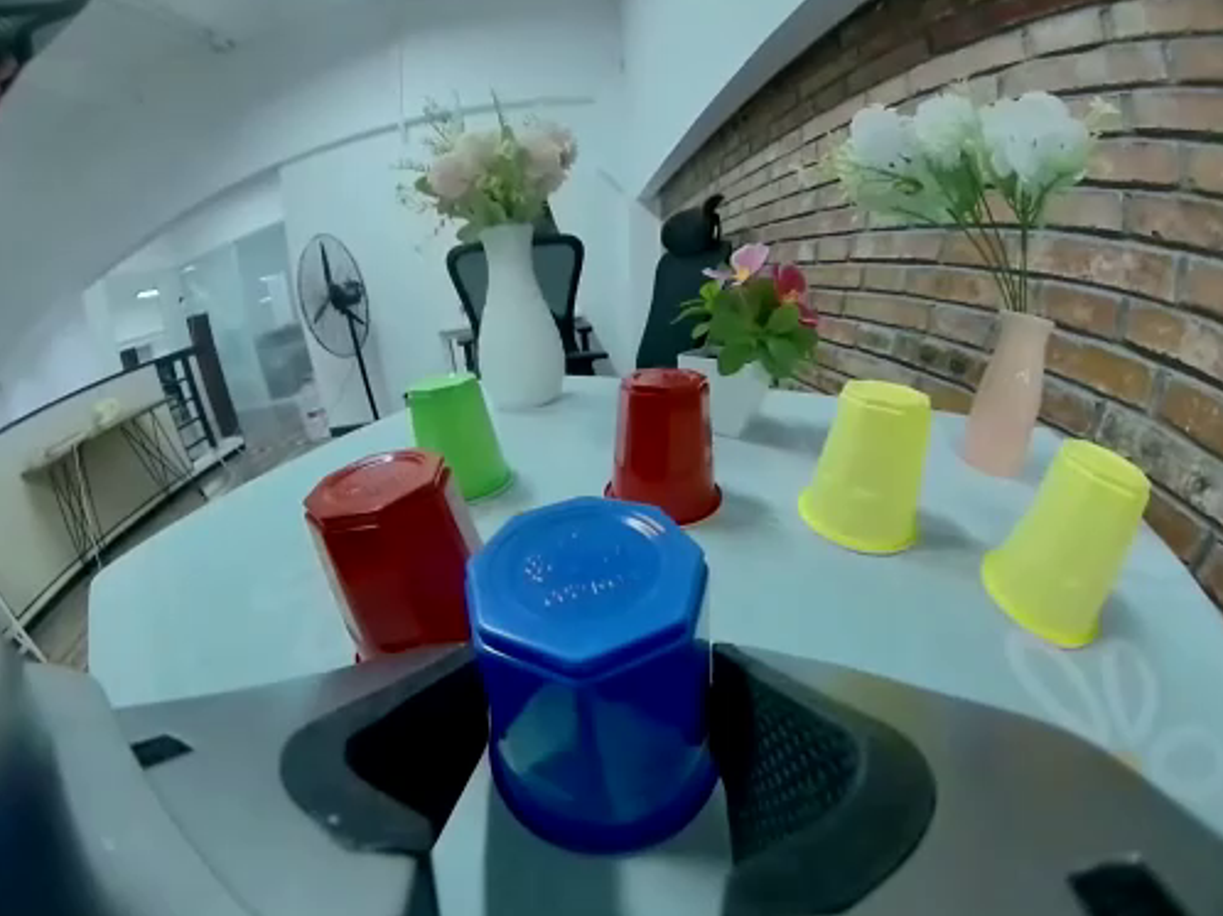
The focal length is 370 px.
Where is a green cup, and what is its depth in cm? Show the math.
Pixel: (450, 421)
Endpoints: (434, 376), (477, 496)
Size in the image = √((477 − 434)² + (496 − 376)²) = 127 px
Physical size ≈ 8.4 cm
Depth = focal length × physical size / size in the image = 370 × 8.4 / 127 = 24.5 cm
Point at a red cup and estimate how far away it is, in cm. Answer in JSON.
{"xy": [664, 403], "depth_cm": 18.5}
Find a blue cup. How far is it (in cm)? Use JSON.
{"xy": [588, 593], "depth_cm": 6.9}
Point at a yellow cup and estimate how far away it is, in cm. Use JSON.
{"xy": [860, 499], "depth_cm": 16.7}
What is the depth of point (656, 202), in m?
2.02
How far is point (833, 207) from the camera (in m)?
0.63
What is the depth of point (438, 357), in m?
2.46
